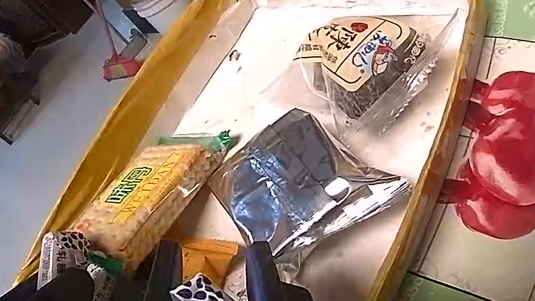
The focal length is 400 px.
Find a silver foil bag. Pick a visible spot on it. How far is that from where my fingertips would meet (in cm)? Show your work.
Where the fingertips would meet: pixel (213, 259), depth ≈ 12.9 cm
Silver foil bag: pixel (292, 189), depth ≈ 17.0 cm
Ahead = object depth - fingertip depth = 17.0 - 12.9 = 4.1 cm
Right of the fingertips ≈ 3.4 cm
Down from the fingertips ≈ -1.9 cm
Total distance = √(ahead² + right² + down²) = √(4.1² + 3.4² + (-1.9)²) = 5.7 cm
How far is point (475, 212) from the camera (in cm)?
13.9
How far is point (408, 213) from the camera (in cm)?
12.1
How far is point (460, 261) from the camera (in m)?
0.132
